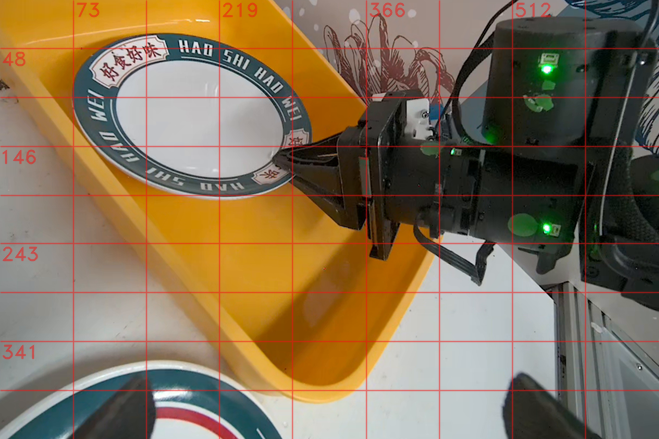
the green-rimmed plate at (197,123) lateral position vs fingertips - Left 4.3 in
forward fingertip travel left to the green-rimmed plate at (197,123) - 9.7 in
